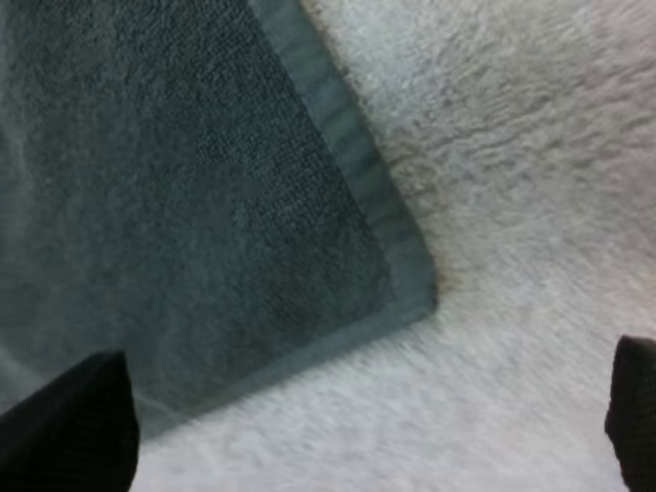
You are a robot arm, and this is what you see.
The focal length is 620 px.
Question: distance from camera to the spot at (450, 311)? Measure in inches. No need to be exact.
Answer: That's 7 inches.

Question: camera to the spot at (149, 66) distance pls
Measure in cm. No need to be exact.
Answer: Roughly 19 centimeters from the viewpoint.

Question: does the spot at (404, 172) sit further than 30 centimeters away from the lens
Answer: no

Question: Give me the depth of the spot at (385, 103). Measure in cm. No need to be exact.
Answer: 16 centimeters, roughly.

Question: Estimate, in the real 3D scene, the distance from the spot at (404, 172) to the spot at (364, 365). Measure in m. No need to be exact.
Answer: That's roughly 0.06 meters.

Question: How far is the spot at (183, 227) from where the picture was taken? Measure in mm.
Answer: Roughly 208 millimeters.

